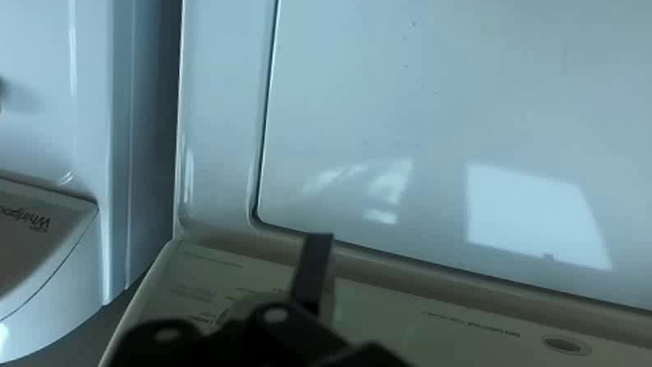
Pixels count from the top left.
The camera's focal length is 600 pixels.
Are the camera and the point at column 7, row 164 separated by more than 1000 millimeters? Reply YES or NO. NO
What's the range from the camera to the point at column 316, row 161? 58.7 centimeters
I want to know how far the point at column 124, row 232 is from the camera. 66.2 centimeters
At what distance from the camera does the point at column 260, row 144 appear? 59.5 centimeters
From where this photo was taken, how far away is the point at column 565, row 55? 48.6 centimeters
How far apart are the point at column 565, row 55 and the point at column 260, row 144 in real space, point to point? 29.1 centimeters
